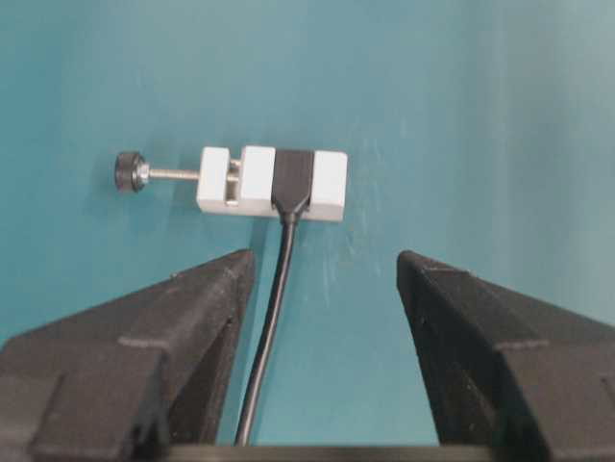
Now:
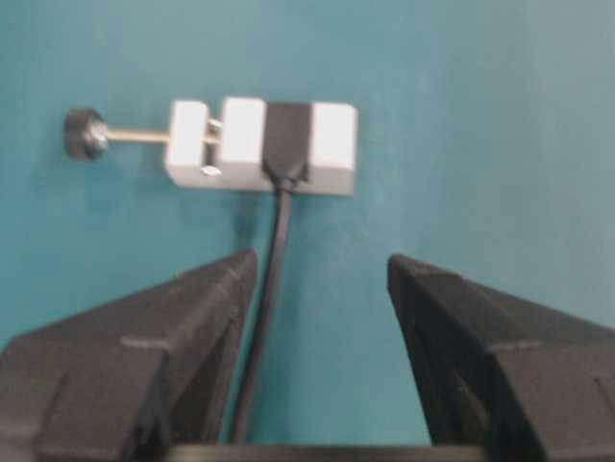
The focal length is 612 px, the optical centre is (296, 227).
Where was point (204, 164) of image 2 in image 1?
[226, 198]
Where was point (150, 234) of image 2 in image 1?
[182, 252]
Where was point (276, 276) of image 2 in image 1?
[283, 289]
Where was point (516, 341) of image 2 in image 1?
on the gripper
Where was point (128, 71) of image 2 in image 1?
[163, 117]
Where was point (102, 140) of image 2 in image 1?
[145, 177]
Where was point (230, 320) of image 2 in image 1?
on the gripper
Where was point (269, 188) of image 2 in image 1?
[278, 217]
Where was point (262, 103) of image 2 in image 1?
[274, 150]
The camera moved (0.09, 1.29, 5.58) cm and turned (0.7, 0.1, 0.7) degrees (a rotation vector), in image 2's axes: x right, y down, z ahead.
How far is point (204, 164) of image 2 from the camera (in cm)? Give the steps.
Same point in image 1: (226, 198)
Lens distortion: small
With the camera's turn undone = (226, 198) rotated by (-0.7, -0.1, -0.7) degrees = (225, 206)
Parallax in y = 206 - 164 = 42 px
Pixels from centre = 206 - 227 = -21 px
Depth = (focal length * move down - pixels from centre * move ahead) / parallax = (612 * 1.29 - (-21) * 5.58) / 42 = (789.48 - (-117.18)) / 42 = 906.66 / 42 = 21.6 cm
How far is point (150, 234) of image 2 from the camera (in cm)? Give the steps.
Same point in image 1: (182, 252)
Lens distortion: small
With the camera's turn undone = (182, 252) rotated by (-0.7, -0.1, -0.7) degrees = (181, 261)
Parallax in x = 181 - 150 = 31 px
Pixels from centre = 181 - 296 = -115 px
Depth = (focal length * move right - pixels from centre * move ahead) / parallax = (612 * 0.09 - (-115) * 5.58) / 31 = (55.08 - (-641.7)) / 31 = 696.78 / 31 = 22.5 cm
